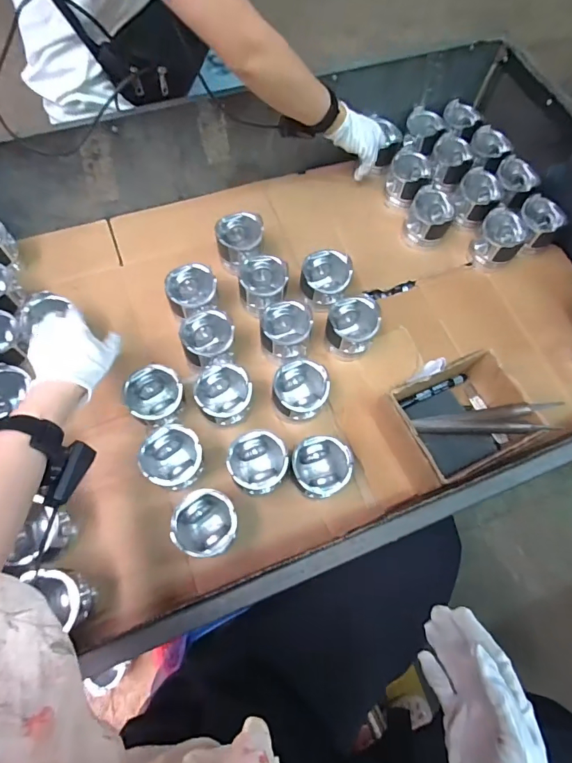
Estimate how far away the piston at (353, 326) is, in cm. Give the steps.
Endpoints: (352, 296), (352, 358)
Physical size ≈ 10.4 cm
Size in pixels = 358 − 296 = 62 px
Focal length ≈ 430 px
Depth = focal length × physical size / size in pixels = 430 × 10.4 / 62 = 72.1 cm
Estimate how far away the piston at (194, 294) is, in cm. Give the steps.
Endpoints: (167, 298), (216, 279)
Physical size ≈ 9.1 cm
Size in pixels = √((216 − 167)² + (298 − 279)²) = 53 px
Depth = focal length × physical size / size in pixels = 430 × 9.1 / 53 = 73.8 cm
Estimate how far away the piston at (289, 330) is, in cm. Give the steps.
Endpoints: (285, 300), (285, 359)
Physical size ≈ 9.8 cm
Size in pixels = 359 − 300 = 59 px
Depth = focal length × physical size / size in pixels = 430 × 9.8 / 59 = 71.4 cm
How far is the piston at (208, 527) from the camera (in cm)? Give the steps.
Endpoints: (203, 488), (203, 558)
Physical size ≈ 9.7 cm
Size in pixels = 558 − 488 = 70 px
Depth = focal length × physical size / size in pixels = 430 × 9.7 / 70 = 59.6 cm
